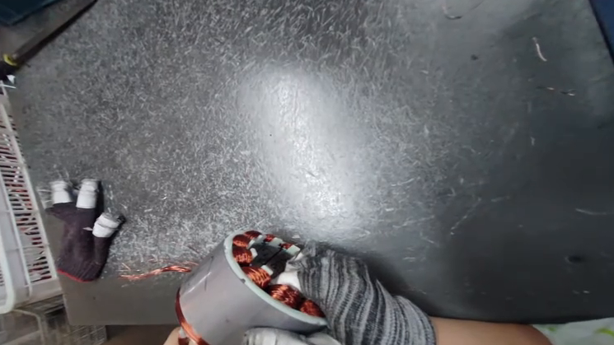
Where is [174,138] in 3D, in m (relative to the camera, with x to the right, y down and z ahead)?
(-0.161, -0.054, 0.311)

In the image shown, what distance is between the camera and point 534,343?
0.192 meters

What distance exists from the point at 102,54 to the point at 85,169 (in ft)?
0.686

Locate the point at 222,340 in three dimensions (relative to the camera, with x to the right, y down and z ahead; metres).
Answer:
(-0.051, 0.140, 0.135)

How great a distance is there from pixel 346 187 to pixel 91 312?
0.453 meters

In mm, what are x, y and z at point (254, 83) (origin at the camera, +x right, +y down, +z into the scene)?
(-57, -119, 296)

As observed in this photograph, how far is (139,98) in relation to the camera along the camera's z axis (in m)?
0.332

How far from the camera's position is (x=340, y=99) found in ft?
0.895

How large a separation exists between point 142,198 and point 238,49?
0.827 ft

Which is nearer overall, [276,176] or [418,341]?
[418,341]

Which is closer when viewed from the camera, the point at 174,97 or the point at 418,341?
the point at 418,341

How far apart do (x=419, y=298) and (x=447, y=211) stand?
10.2 centimetres

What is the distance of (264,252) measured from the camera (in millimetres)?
226

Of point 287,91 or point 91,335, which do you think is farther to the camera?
point 91,335

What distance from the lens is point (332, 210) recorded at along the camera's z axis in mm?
256

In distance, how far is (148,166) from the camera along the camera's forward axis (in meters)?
0.315

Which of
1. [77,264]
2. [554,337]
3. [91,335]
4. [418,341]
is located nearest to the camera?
[418,341]

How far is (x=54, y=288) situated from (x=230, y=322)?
527mm

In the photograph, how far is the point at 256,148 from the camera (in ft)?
0.933

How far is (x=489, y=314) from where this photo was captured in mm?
216

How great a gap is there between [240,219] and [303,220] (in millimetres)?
72

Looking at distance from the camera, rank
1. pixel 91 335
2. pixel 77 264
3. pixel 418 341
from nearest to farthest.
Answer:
pixel 418 341 → pixel 77 264 → pixel 91 335

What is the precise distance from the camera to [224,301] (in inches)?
5.62
